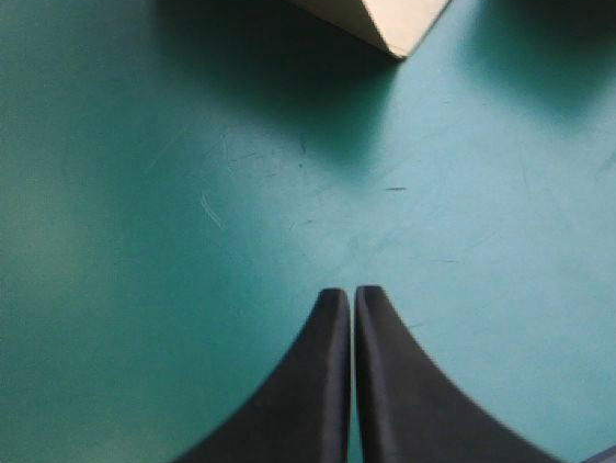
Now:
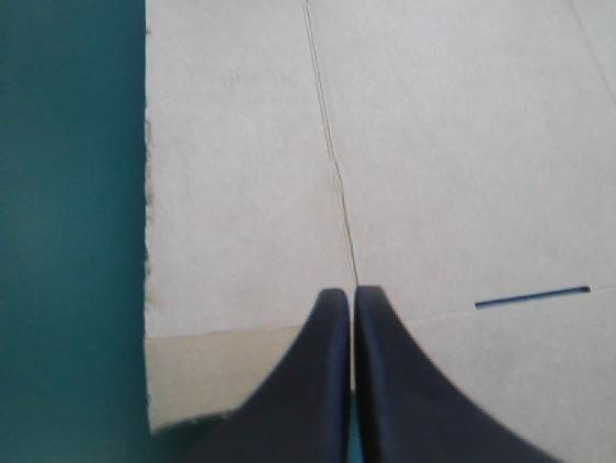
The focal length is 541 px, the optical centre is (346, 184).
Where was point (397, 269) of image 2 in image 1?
[385, 177]
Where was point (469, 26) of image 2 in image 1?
out of view
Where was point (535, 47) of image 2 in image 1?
out of view
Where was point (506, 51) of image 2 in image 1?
out of view
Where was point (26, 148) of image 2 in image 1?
out of view
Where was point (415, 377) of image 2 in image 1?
on the gripper
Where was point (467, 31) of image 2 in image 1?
out of view
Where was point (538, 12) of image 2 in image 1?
out of view
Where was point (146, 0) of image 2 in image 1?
out of view
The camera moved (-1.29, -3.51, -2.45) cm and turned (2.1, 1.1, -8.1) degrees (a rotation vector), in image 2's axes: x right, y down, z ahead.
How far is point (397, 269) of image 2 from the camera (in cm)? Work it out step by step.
In image 1: (385, 177)
Lens distortion: small
Without the rotation = (385, 177) rotated by (-2.1, -1.1, 8.1) degrees = (374, 202)
Shift in y = 202 − 269 = -67 px
Pixels from centre = 202 − 184 = 18 px
Depth = (focal length × move down − pixels from centre × move ahead) / shift = (541 × (-3.51) − 18 × (-2.45)) / (-67) = (-1898.91 − (-44.1)) / (-67) = -1854.81 / (-67) = 27.7 cm
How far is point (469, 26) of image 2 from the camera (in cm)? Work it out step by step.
In image 1: out of view, so can't triangulate
Depth ≈ 34.8 cm
